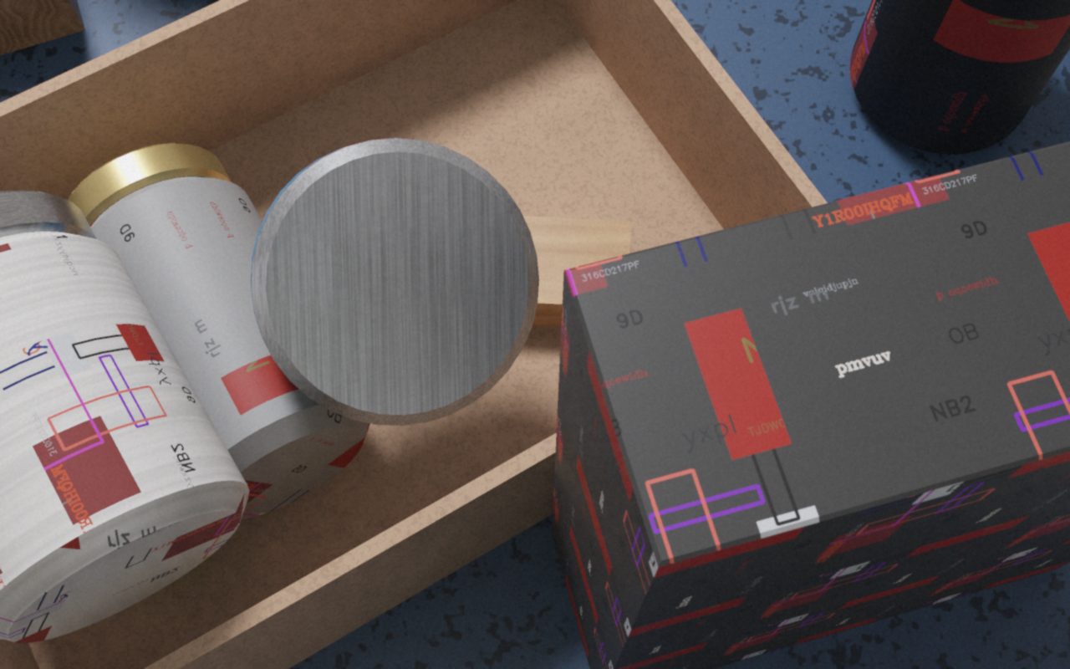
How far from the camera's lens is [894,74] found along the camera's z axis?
46.6 cm

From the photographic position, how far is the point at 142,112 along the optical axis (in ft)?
1.489

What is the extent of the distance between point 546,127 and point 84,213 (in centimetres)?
18.0

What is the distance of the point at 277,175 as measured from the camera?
49.0cm

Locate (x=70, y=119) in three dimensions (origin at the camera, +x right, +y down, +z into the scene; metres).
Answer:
(-0.163, -0.075, 0.436)

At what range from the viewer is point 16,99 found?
41.9cm

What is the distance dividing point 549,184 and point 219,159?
0.131 meters

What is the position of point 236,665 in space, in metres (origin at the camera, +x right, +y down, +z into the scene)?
(-0.091, 0.101, 0.380)

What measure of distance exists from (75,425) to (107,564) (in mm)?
37

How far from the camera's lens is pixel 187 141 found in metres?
0.482

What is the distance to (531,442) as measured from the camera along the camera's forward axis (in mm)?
449

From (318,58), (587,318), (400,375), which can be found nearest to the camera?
(587,318)

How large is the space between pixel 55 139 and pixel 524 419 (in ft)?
0.636

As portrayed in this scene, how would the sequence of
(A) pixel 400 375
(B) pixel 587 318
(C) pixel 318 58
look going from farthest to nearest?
(C) pixel 318 58, (A) pixel 400 375, (B) pixel 587 318

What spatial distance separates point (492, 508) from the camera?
389mm

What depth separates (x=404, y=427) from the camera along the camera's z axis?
0.451m

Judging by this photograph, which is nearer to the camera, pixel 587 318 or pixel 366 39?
pixel 587 318

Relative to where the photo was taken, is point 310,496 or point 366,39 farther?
point 366,39

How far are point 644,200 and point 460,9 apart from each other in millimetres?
110

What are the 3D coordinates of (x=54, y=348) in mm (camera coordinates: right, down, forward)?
(-127, 4, 329)

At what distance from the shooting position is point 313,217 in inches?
14.01

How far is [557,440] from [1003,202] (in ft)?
0.445
